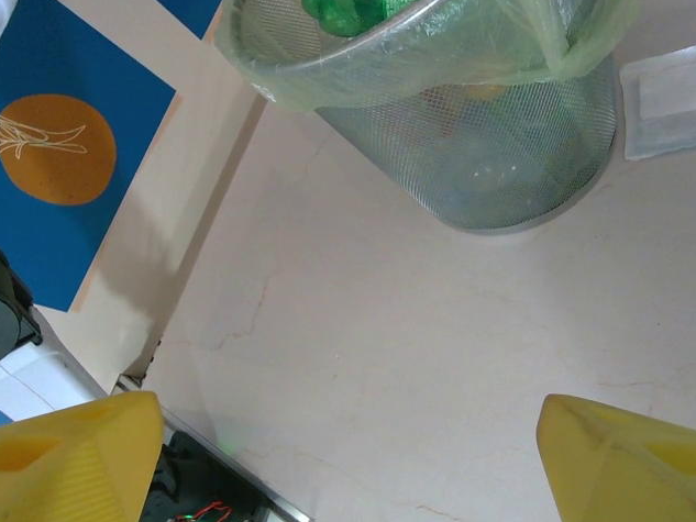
the surface at 339,454 / the surface at 486,463 distance:
15.6 cm
depth order the bin at pixel 477,118 vs the surface at 660,130 - farther:
The surface at 660,130
the surface at 43,111 rearward offset from the surface at 393,395:
16.3 cm
the surface at 486,463 depth estimate:
37.1 cm
farther one between the surface at 189,34 and the surface at 339,454:
The surface at 189,34
true distance the bin at pixel 477,118 to the surface at 43,111:
62.5 cm
the surface at 471,275 depth:
44.6 cm
the surface at 471,275 ↔ the surface at 189,34 distance:
65.8 cm
